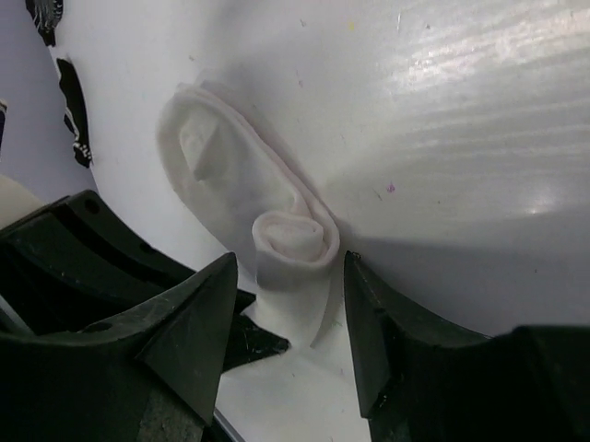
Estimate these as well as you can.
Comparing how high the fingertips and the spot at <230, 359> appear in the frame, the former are higher.
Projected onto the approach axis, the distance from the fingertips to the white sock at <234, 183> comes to 60 mm.
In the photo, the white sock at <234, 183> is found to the left of the gripper.
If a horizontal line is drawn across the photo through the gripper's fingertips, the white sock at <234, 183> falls above it.
